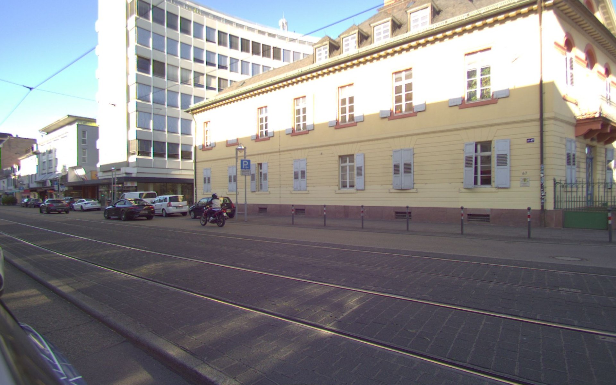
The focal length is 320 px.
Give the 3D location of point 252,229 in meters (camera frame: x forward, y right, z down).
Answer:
(14.95, -2.35, 1.73)

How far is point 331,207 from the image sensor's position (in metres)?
19.3

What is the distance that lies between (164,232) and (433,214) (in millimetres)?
12252

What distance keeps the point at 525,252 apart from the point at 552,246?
1674 mm

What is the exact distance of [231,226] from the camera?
15383 millimetres

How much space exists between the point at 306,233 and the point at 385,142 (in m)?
7.20

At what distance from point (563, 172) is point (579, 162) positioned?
186 cm

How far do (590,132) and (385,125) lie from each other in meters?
9.04

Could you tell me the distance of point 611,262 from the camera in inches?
257

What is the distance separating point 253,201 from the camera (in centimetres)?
2383

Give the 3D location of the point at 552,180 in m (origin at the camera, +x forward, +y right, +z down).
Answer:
(12.70, 9.89, -0.43)

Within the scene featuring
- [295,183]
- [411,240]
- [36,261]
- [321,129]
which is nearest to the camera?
[36,261]

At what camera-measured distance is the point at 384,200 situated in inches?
678

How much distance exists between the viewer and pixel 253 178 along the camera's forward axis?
935 inches

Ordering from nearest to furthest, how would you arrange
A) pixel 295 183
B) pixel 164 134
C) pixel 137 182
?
pixel 295 183
pixel 137 182
pixel 164 134

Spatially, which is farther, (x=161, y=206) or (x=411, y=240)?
(x=161, y=206)

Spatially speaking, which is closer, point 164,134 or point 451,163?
point 451,163

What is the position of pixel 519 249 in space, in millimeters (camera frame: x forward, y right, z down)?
(8508, 5748, 1494)

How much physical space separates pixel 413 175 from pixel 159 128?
3354cm

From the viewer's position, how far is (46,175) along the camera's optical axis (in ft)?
201

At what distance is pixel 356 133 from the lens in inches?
720

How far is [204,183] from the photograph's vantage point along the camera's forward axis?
27.9m

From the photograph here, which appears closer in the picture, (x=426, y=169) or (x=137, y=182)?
(x=426, y=169)
